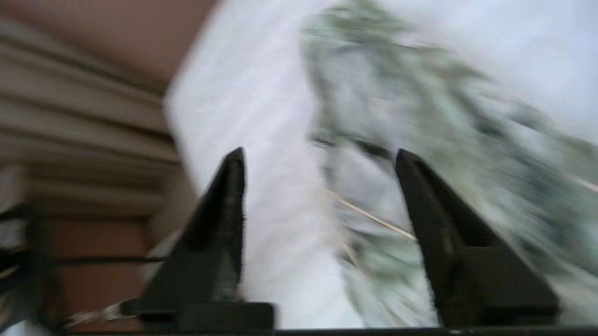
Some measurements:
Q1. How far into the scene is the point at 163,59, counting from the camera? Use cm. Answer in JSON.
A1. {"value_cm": 143}

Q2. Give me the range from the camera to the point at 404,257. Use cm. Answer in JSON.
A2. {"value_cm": 31}

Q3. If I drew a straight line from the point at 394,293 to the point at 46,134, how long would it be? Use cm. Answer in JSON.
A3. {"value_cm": 145}

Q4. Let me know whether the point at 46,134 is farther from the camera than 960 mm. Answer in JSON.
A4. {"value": true}

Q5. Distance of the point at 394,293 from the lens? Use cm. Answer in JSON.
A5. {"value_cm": 31}

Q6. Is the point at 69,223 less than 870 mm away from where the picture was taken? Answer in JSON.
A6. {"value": false}

